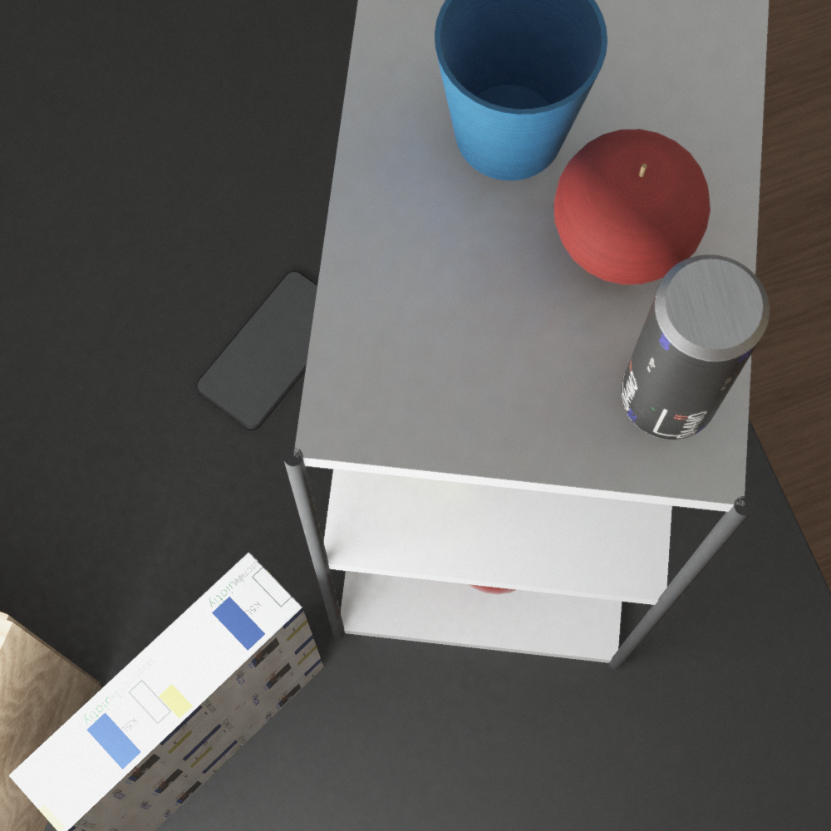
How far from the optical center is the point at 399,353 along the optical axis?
85.3cm

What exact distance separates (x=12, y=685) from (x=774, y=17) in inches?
73.49

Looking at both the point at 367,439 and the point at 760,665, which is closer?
the point at 367,439

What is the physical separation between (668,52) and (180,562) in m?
0.680

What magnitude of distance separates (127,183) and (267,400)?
0.866 ft

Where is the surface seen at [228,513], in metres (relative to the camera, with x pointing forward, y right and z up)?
(1.391, -0.167, -0.088)

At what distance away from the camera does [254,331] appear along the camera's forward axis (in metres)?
1.436

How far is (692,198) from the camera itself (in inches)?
31.81

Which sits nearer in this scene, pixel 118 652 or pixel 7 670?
pixel 7 670

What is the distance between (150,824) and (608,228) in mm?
709

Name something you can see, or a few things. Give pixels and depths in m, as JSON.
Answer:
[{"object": "phone", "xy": [263, 355], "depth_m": 1.428}, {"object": "box", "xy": [176, 709], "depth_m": 1.060}]

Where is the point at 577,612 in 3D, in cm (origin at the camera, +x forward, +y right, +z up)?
(135.0, 14.1, -17.1)

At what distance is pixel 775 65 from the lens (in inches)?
97.92

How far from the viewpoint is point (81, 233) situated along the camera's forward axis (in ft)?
4.837

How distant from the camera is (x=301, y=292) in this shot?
1447mm

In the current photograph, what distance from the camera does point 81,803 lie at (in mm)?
1041

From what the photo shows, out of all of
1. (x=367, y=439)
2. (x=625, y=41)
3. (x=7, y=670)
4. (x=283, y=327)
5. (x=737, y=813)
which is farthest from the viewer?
(x=283, y=327)

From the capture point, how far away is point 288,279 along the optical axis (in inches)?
57.14
